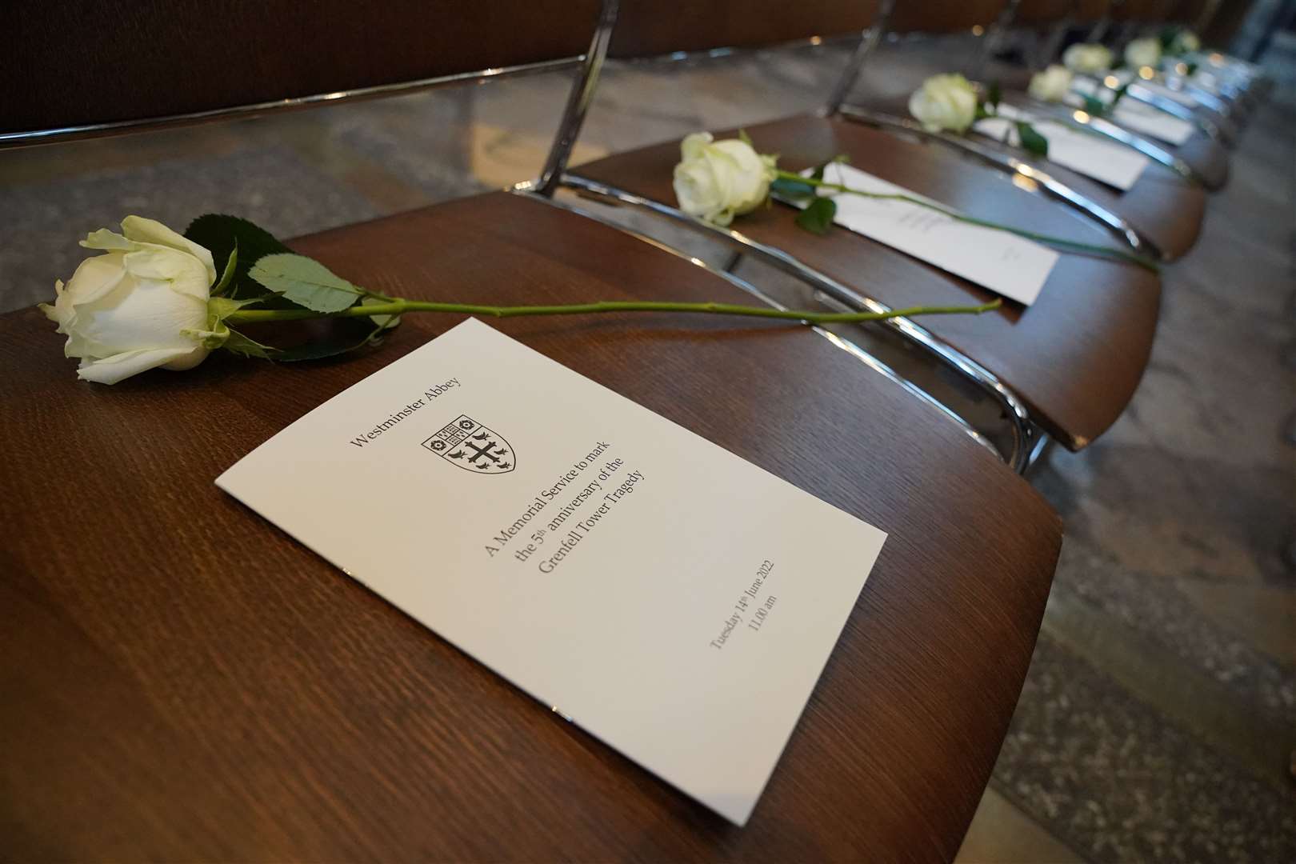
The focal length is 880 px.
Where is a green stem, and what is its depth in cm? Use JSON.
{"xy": [614, 306], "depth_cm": 41.5}
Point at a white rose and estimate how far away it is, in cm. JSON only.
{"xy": [135, 302], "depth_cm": 30.5}
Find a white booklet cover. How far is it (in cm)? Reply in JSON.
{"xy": [579, 548], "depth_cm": 30.2}
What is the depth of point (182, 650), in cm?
25.9
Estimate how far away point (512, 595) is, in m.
0.285
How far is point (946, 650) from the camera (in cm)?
32.7
